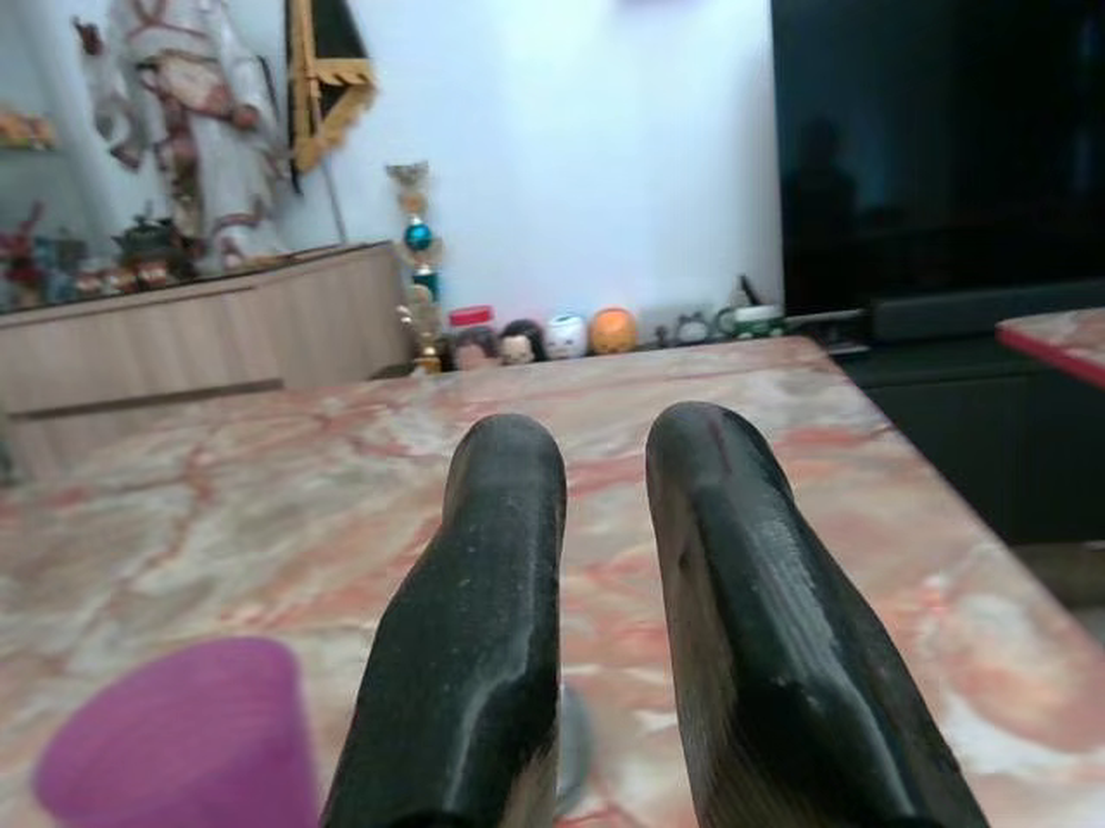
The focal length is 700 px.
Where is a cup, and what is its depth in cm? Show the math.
Position in the image: (175, 742)
Endpoints: (57, 733), (306, 733)
Size in the image = 306 - 57 = 249 px
Physical size ≈ 7.5 cm
Depth = focal length × physical size / size in the image = 700 × 7.5 / 249 = 21.1 cm
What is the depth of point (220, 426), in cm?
86.1
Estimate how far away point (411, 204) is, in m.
1.565
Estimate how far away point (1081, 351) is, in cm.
68.0
